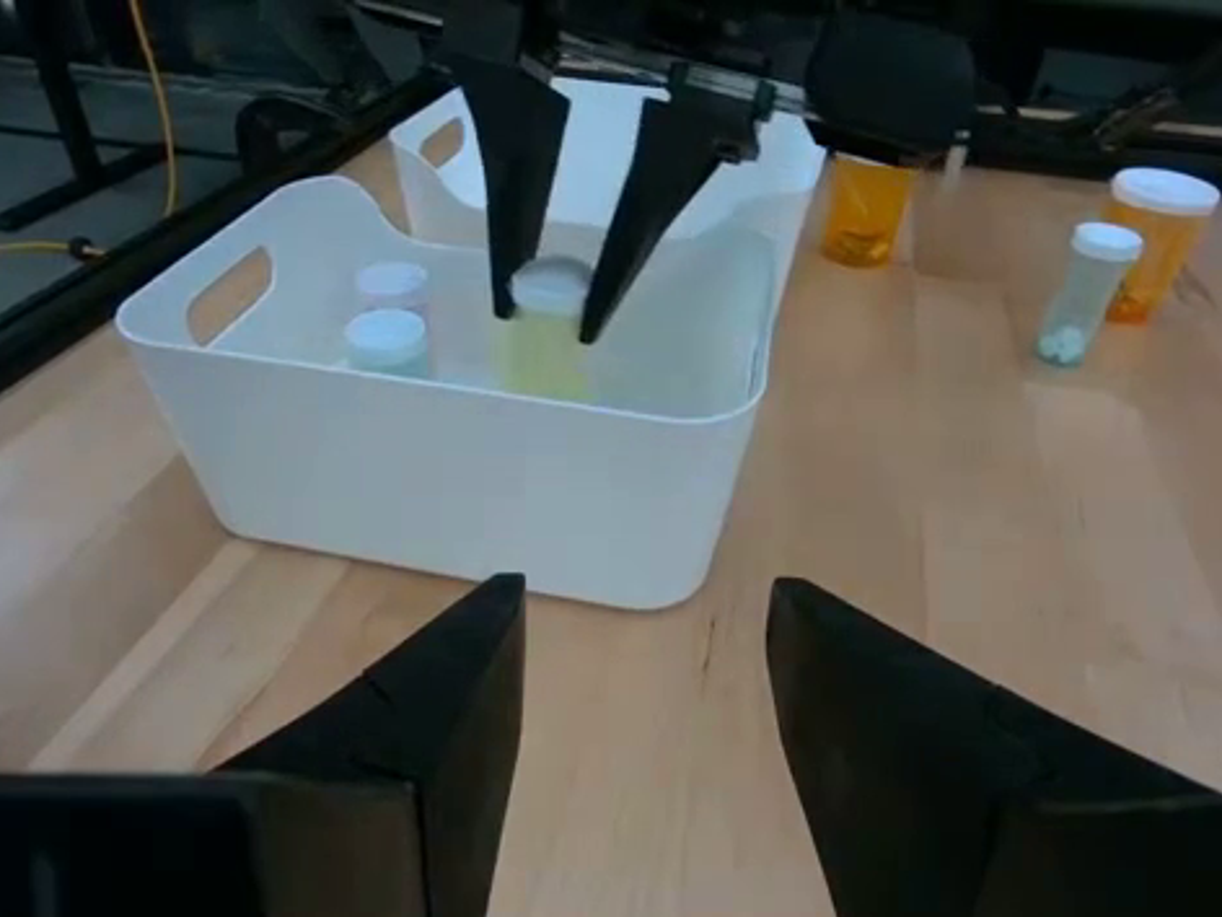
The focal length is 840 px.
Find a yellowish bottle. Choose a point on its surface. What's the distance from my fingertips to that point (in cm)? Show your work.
Where the fingertips would meet: pixel (652, 620), depth ≈ 11.0 cm
Yellowish bottle: pixel (1163, 203), depth ≈ 39.1 cm
Forward = object depth - fingertip depth = 39.1 - 11.0 = 28.1 cm
Right of the fingertips ≈ 26.8 cm
Down from the fingertips ≈ -14.7 cm
Total distance = sqrt(forward^2 + right^2 + down^2) = sqrt(28.1^2 + 26.8^2 + (-14.7)^2) = 41.5 cm
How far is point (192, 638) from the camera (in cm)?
25.6
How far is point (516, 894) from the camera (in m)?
0.199
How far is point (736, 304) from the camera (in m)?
0.312
